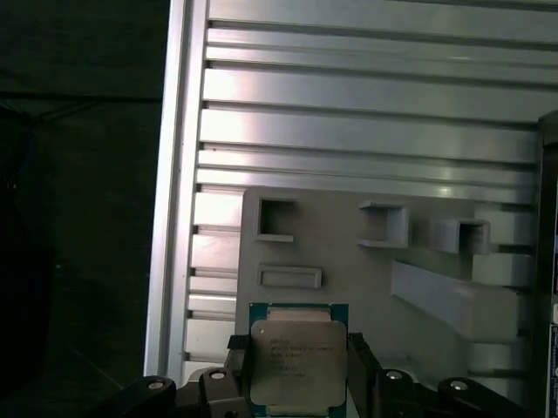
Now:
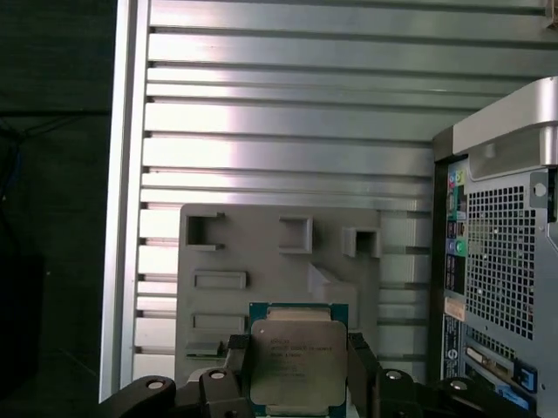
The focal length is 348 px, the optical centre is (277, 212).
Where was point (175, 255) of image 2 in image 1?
[236, 247]
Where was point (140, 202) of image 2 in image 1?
[195, 183]
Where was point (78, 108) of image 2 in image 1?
[94, 94]
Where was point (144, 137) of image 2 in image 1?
[201, 108]
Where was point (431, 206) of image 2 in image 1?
[535, 198]
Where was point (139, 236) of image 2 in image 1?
[193, 223]
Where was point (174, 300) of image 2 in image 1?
[233, 299]
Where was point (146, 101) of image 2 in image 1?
[204, 66]
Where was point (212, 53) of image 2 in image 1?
[283, 13]
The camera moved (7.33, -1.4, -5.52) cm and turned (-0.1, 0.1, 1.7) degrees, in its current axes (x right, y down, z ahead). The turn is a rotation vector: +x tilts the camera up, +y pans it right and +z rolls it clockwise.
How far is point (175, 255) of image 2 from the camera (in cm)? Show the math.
Match in image 1: (236, 247)
Lens distortion: small
Without the rotation = (236, 247) rotated by (0.1, -0.1, -1.7) degrees = (236, 248)
Shift in x = 236 − 175 = 61 px
Pixels from centre = 236 − 277 = -41 px
Depth = (focal length × move right − pixels from centre × move ahead) / shift = (348 × 7.33 − (-41) × (-5.52)) / 61 = (2550.84 − 226.32) / 61 = 2324.52 / 61 = 38.1 cm
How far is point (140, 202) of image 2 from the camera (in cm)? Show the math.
Match in image 1: (195, 183)
Lens distortion: small
Without the rotation = (195, 183) rotated by (0.1, -0.1, -1.7) degrees = (194, 185)
Shift in x = 194 − 140 = 54 px
Pixels from centre = 194 − 277 = -83 px
Depth = (focal length × move right − pixels from centre × move ahead) / shift = (348 × 7.33 − (-83) × (-5.52)) / 54 = (2550.84 − 458.16) / 54 = 2092.68 / 54 = 38.8 cm
